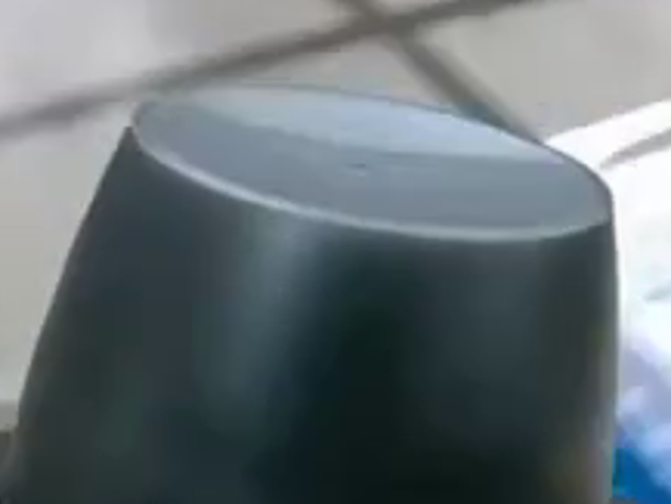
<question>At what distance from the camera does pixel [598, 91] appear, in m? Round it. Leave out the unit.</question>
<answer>2.06</answer>
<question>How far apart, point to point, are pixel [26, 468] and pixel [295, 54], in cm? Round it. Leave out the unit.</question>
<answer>202</answer>
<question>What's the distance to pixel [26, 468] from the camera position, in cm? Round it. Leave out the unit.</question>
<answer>8</answer>
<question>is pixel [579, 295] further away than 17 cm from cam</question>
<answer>no</answer>
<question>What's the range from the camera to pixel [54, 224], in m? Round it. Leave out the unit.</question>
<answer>1.60</answer>
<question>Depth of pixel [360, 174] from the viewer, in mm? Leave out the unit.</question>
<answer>79</answer>
